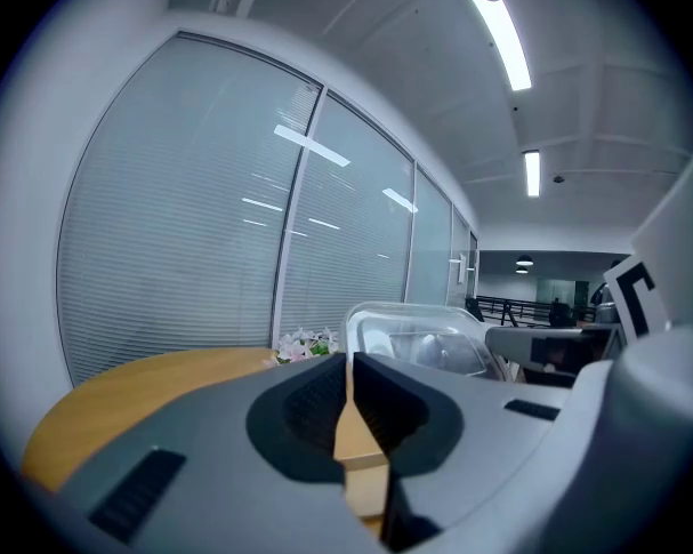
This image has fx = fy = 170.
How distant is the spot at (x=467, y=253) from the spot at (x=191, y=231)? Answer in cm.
352.6cm.

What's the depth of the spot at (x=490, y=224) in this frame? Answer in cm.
323.8cm.

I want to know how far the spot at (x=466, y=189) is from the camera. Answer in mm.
2595mm.

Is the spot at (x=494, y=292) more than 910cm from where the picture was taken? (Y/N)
N.

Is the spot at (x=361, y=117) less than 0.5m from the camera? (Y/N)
N.

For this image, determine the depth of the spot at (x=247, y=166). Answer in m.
0.634m.

